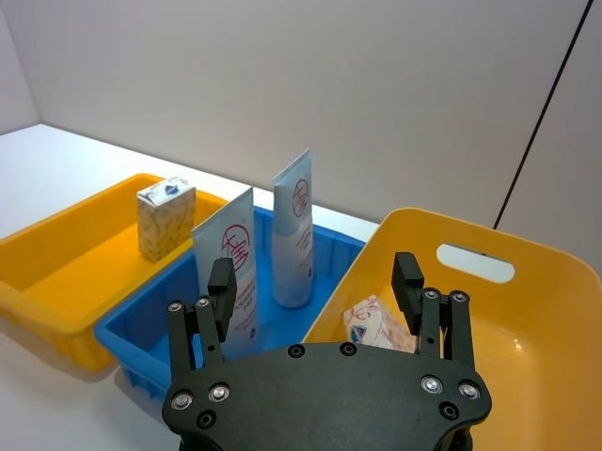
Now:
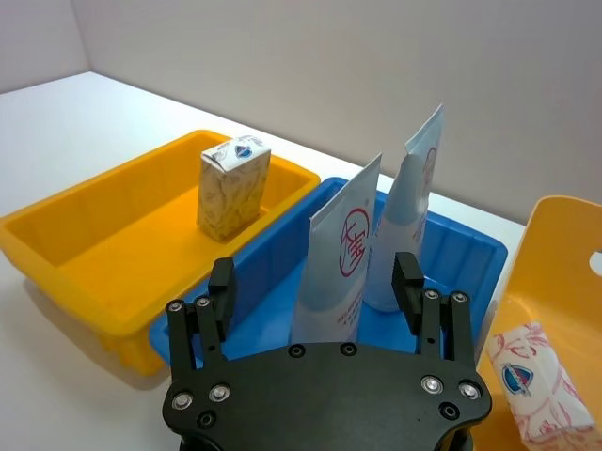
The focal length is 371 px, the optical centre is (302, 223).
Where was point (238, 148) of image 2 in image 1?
[167, 188]
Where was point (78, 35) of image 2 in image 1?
[27, 92]
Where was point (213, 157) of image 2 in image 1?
[147, 195]
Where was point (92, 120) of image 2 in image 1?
[43, 168]
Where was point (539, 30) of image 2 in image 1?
[391, 88]
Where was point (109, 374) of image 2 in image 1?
[64, 373]
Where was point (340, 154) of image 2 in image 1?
[265, 186]
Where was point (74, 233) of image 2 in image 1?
[31, 265]
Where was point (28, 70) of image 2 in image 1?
out of view
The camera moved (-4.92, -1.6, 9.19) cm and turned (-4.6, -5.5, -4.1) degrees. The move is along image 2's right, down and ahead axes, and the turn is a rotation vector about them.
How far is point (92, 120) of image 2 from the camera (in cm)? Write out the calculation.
Match in image 1: (43, 168)
Lens distortion: small
Corrected for the turn = (43, 168) rotated by (4.6, 5.5, 4.1) degrees = (94, 125)
Parallax in y = 125 - 120 = 5 px, too small to triangulate
Estimated depth ~ 56.5 cm
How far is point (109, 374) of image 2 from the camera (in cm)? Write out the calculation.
Match in image 1: (64, 373)
Lens distortion: small
Corrected for the turn = (64, 373) rotated by (4.6, 5.5, 4.1) degrees = (109, 318)
Parallax in y = 318 - 374 = -56 px
Pixels from centre = 318 - 223 = 95 px
Depth = (focal length * move down - pixels from centre * move ahead) / parallax = (371 * (-1.6) - 95 * 9.19) / (-56) = (-593.6 - 873.05) / (-56) = -1466.65 / (-56) = 26.2 cm
